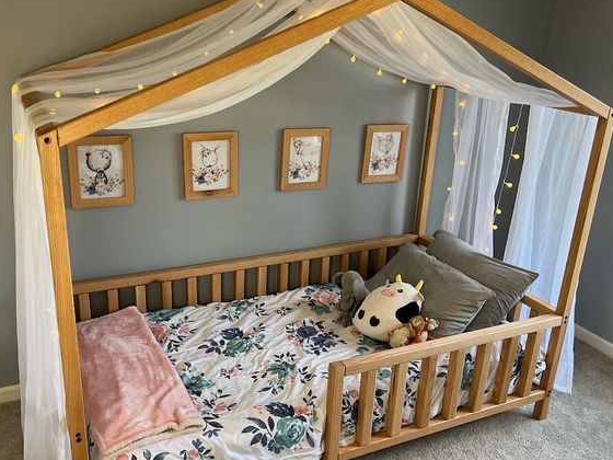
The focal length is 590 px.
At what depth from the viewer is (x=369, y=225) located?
11.6 ft

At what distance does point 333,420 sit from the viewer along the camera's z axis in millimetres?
2355

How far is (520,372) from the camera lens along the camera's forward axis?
289cm

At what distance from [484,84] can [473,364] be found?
128 centimetres

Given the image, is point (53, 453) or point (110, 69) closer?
point (53, 453)

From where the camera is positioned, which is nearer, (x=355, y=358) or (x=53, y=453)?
(x=53, y=453)

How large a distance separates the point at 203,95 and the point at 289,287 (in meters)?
1.40

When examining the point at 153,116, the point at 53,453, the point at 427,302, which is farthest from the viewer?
the point at 427,302

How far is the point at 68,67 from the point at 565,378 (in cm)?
282

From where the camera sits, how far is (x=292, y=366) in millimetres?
2663

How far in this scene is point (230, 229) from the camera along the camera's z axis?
3.16 m

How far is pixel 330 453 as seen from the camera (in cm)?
240

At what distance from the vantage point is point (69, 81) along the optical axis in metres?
2.31

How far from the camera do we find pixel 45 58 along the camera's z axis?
8.33 ft

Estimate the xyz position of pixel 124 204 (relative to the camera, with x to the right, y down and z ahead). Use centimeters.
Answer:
(-88, -12, 286)

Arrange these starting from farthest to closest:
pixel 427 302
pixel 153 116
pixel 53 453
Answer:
pixel 427 302, pixel 153 116, pixel 53 453

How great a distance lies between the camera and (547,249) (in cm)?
305

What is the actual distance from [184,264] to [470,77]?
5.50 ft

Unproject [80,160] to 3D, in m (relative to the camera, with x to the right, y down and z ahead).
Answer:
(-1.03, -0.32, 2.71)

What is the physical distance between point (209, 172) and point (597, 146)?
180 cm

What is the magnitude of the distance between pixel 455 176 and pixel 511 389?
1180 millimetres

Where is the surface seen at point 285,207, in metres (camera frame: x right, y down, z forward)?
(-0.12, -0.12, 3.26)

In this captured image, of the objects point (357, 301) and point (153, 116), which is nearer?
point (153, 116)
